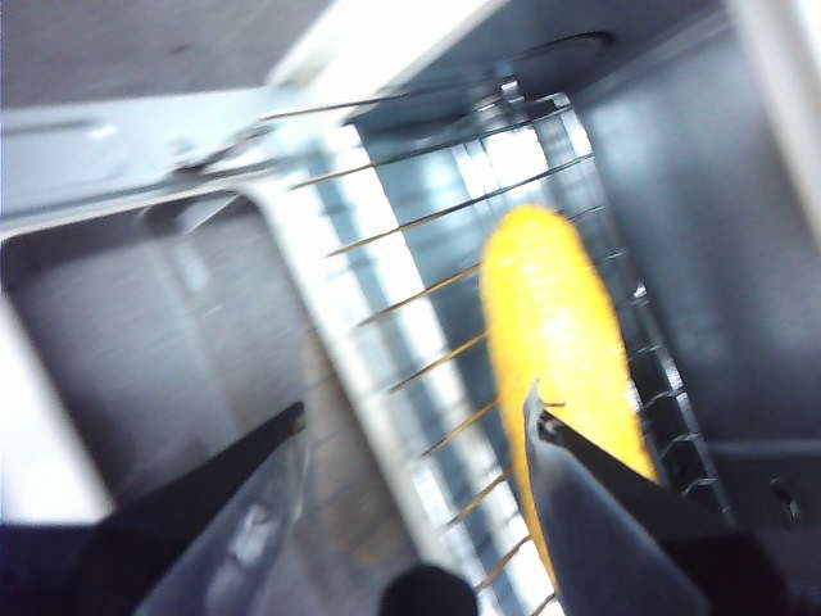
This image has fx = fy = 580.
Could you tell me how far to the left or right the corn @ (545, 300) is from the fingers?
right: 4.3cm

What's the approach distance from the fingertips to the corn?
7.0cm

